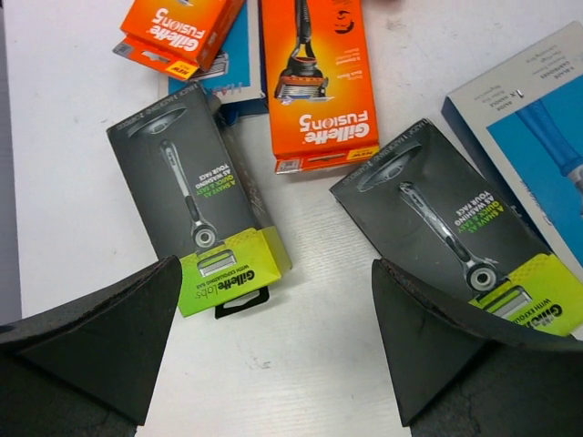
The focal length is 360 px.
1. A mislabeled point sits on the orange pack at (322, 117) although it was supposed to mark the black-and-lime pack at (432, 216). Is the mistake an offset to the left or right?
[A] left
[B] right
[A]
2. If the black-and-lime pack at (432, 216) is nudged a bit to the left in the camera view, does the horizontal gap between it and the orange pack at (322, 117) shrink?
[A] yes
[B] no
[A]
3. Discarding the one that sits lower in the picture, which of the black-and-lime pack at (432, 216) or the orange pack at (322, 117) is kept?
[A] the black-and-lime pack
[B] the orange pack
[B]
